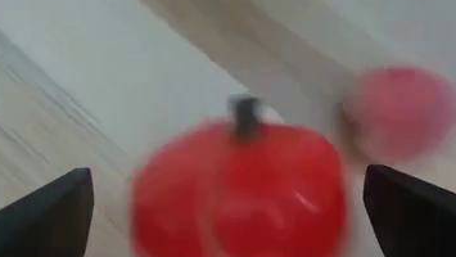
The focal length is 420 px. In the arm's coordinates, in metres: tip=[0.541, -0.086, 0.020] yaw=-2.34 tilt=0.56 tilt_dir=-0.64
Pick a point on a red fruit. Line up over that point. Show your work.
Red fruit: pixel (238, 195)
Spot straight below the gripper: (229, 180)
Offset right in the picture ≈ 0.001 m
Offset up in the picture ≈ -0.004 m
Picture right, in the arm's axes = (cos(yaw), sin(yaw)) = (cos(-2.34), sin(-2.34)) = (-0.696, -0.718)
Picture up, in the arm's axes = (-sin(yaw), cos(yaw)) = (0.718, -0.696)
Move = offset right * picture right + offset up * picture up = 0.001 * (-0.696, -0.718) + (-0.004) * (0.718, -0.696) = (-0.004, 0.002) m
New position = tip + move = (0.541, -0.086) + (-0.004, 0.002) = (0.537, -0.084) m
Length of the move = sqrt((-0.004)^2 + 0.002^2) = 0.004 m
Lined up before moving (within 0.02 m)? 0.004 < 0.02, so yes
